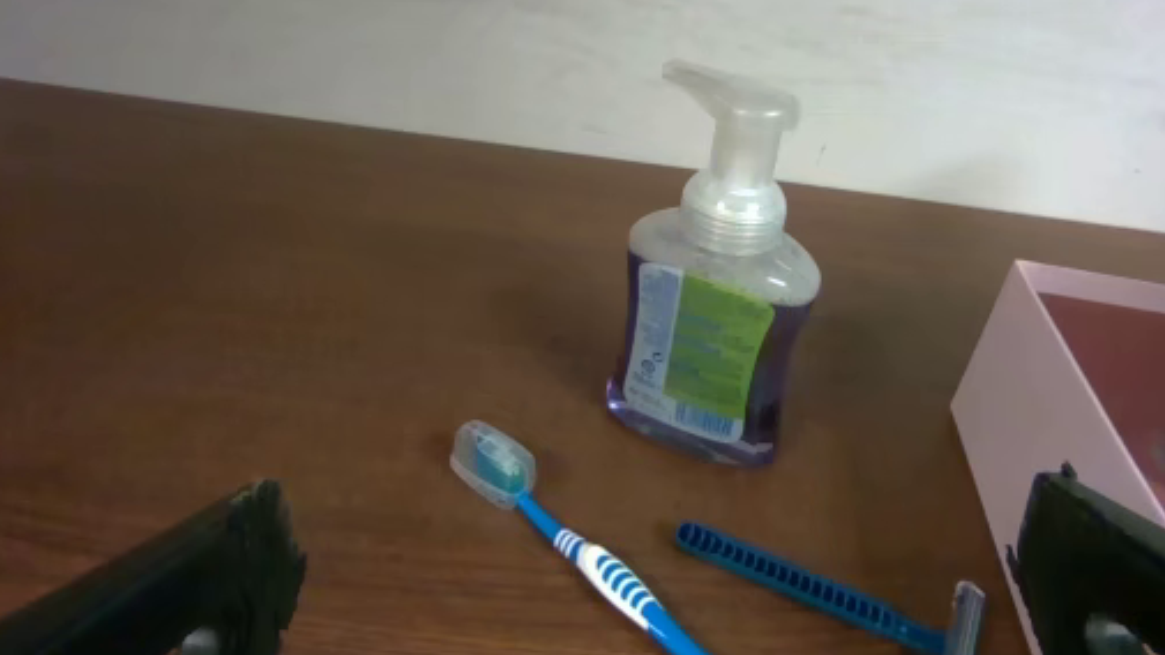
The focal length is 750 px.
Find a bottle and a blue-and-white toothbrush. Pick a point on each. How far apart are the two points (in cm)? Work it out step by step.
Bottle: pixel (720, 273), depth ≈ 29.2 cm
Blue-and-white toothbrush: pixel (494, 469), depth ≈ 29.9 cm
Gap in the image plane ≈ 11.9 cm
Depth gap = 29.9 - 29.2 = 0.7 cm
Straight-line distance = √(gap in the image plane² + depth gap²) = √(11.9² + 0.7²) = 11.9 cm
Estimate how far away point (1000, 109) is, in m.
0.603
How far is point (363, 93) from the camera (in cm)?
60.6
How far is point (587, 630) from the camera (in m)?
0.262
